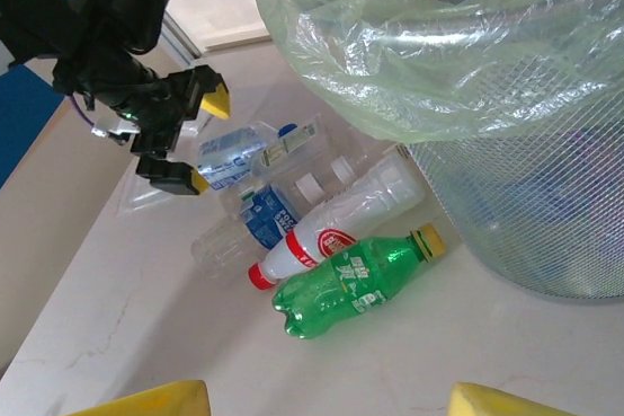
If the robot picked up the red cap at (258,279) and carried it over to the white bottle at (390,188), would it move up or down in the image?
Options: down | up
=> up
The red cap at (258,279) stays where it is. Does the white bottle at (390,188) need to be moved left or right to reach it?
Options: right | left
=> left
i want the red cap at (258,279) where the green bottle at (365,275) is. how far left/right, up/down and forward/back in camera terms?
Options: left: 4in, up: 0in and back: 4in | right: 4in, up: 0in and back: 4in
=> right: 4in, up: 0in and back: 4in
